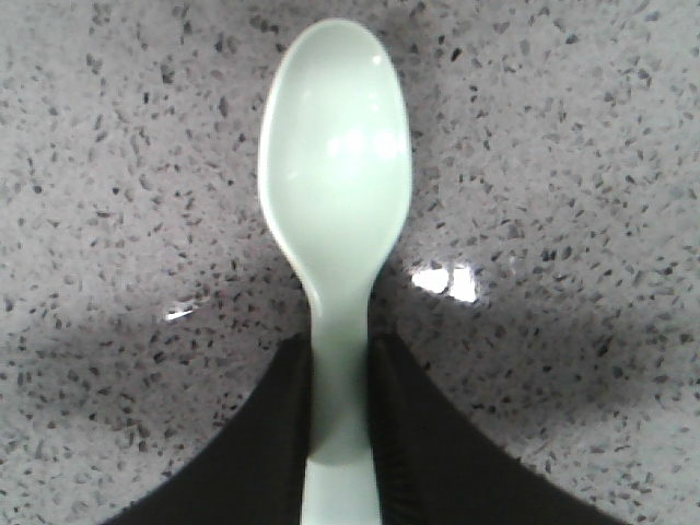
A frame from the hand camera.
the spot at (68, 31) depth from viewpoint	0.121 m
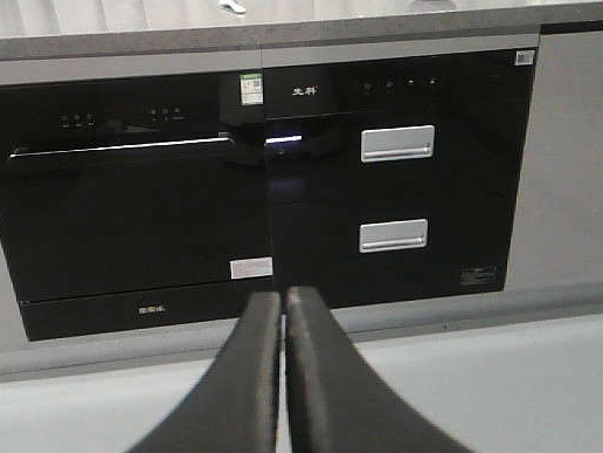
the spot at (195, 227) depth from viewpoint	1.287 m
